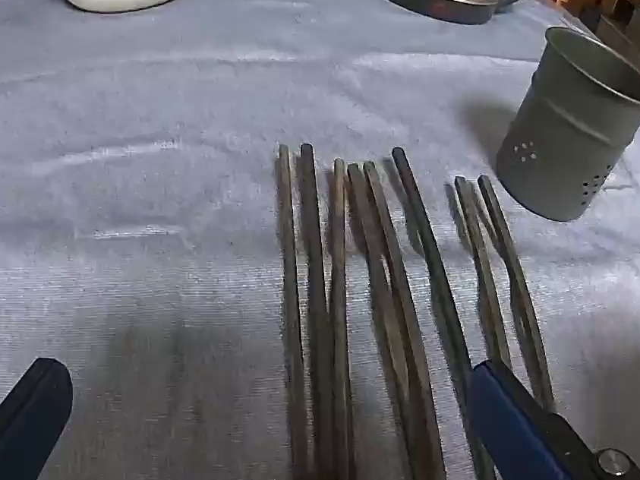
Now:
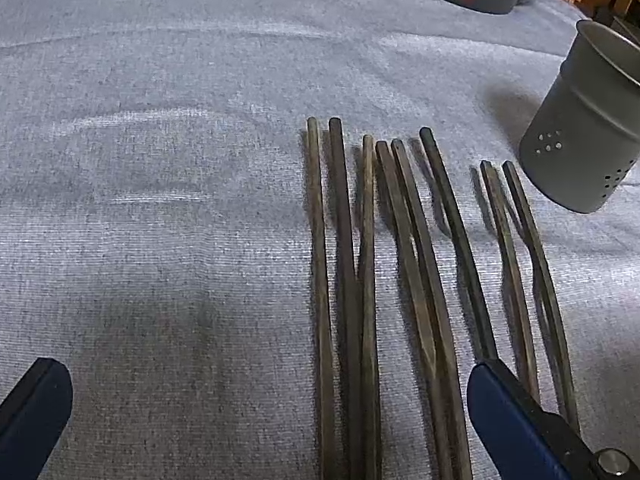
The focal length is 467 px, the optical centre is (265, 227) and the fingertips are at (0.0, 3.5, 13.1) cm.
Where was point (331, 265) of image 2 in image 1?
[302, 290]
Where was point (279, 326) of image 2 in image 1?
[252, 353]
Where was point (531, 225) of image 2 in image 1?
[507, 238]
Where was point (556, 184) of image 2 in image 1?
[533, 195]
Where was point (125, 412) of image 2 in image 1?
[107, 439]
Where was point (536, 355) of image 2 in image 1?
[514, 369]
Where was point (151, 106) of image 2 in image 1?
[128, 141]
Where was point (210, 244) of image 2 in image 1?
[185, 276]
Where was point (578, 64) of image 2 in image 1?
[549, 73]
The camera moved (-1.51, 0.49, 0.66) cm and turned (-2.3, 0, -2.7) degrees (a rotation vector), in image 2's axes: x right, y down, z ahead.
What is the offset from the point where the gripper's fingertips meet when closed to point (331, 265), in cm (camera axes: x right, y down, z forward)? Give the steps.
Same point in image 1: (302, 290)
Lens distortion: small
Corrected for the turn = (302, 290) rotated by (2.3, 0, 2.7) degrees = (299, 273)
Shift in x = 299 − 331 = -32 px
Pixels from centre = 299 − 265 = 34 px
Depth = (focal length × move right − pixels from centre × move ahead) / shift = (467 × (-1.51) − 34 × 0.66) / (-32) = (-705.17 − 22.44) / (-32) = -727.61 / (-32) = 22.7 cm
Right of the camera = (x − centre x) × depth / focal length = (331 − 265) × 22.7 / 467 = 3.2 cm
Down from the camera = (y − centre y) × depth / focal length = (265 − 227) × 22.7 / 467 = 1.8 cm
Offset = (right, down, depth) − fingertips = (3.2, 1.8, 22.7) − (0.0, 3.5, 13.1) = (3.2, -1.7, 9.6) cm
Between the fingers? no
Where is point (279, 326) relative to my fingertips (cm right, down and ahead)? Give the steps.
Same point in image 1: (252, 353)
Lens distortion: small
Corrected for the turn = (252, 353) rotated by (2.3, 0, 2.7) degrees = (247, 332)
Shift in x = 247 − 279 = -32 px
Pixels from centre = 247 − 265 = -18 px
Depth = (focal length × move right − pixels from centre × move ahead) / shift = (467 × (-1.51) − (-18) × 0.66) / (-32) = (-705.17 − (-11.88)) / (-32) = -693.29 / (-32) = 21.7 cm
Right of the camera = (x − centre x) × depth / focal length = (279 − 265) × 21.7 / 467 = 0.7 cm
Down from the camera = (y − centre y) × depth / focal length = (326 − 227) × 21.7 / 467 = 4.6 cm
Offset = (right, down, depth) − fingertips = (0.7, 4.6, 21.7) − (0.0, 3.5, 13.1) = (0.7, 1.1, 8.6) cm
Between the fingers? no
